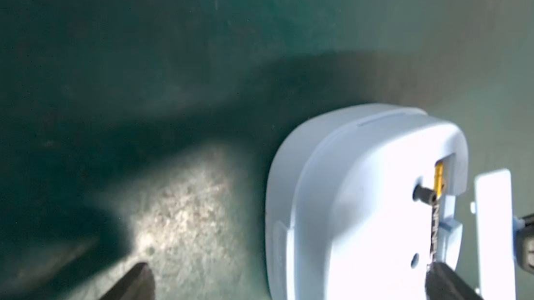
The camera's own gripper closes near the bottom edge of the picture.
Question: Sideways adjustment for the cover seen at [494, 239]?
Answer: 0.084 m right.

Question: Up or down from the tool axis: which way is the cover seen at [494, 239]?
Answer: Down.

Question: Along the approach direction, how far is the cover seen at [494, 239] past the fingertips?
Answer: 0.034 m.

